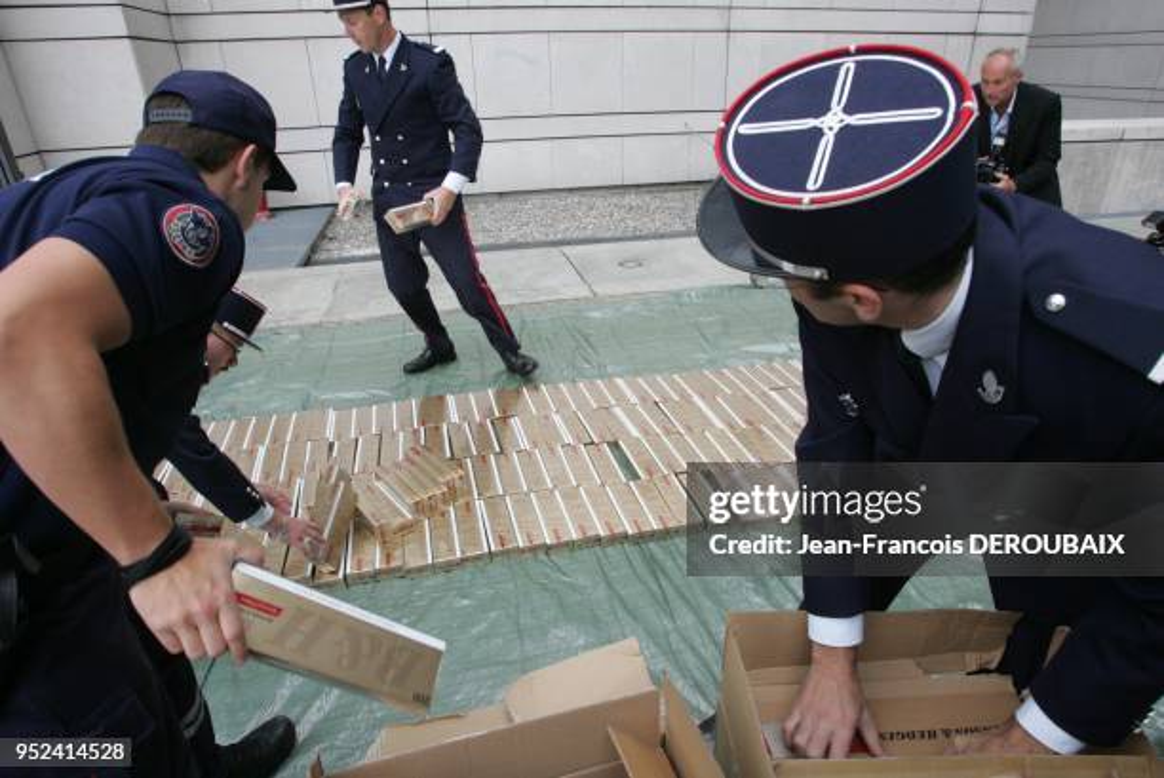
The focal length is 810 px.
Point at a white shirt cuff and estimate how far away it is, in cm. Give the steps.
Location: (1047, 729)
Edge pixels: (1020, 708), (1077, 752)
Apparent size = sqrt((1077 - 1020)^2 + (752 - 708)^2) = 72 px
Actual size ≈ 8.8 cm
Depth = focal length * actual size / apparent size = 810 * 8.8 / 72 = 99.0 cm
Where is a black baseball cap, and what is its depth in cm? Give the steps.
Location: (223, 113)
Edge pixels: (164, 78), (295, 185)
Apparent size = sqrt((295 - 164)^2 + (185 - 78)^2) = 169 px
Actual size ≈ 23.2 cm
Depth = focal length * actual size / apparent size = 810 * 23.2 / 169 = 111.2 cm
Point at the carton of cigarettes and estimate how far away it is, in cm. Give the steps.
Location: (335, 640)
Edge pixels: (236, 596), (434, 683)
Apparent size = sqrt((434 - 236)^2 + (683 - 596)^2) = 216 px
Actual size ≈ 25.2 cm
Depth = focal length * actual size / apparent size = 810 * 25.2 / 216 = 94.5 cm
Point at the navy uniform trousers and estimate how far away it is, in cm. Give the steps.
Location: (453, 269)
Edge pixels: (375, 196), (503, 350)
Apparent size = sqrt((503 - 375)^2 + (350 - 196)^2) = 200 px
Actual size ≈ 73.7 cm
Depth = focal length * actual size / apparent size = 810 * 73.7 / 200 = 298.5 cm
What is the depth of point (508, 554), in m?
1.966
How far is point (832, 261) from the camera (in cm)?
83.3
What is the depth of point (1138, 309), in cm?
82.7
